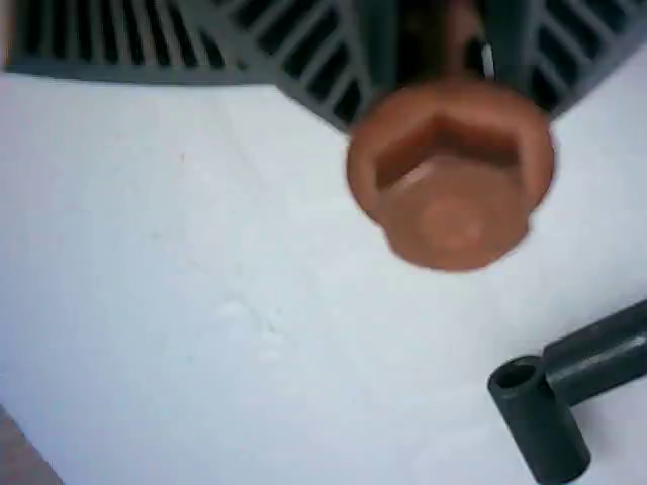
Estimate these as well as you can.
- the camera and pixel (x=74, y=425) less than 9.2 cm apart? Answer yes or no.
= no
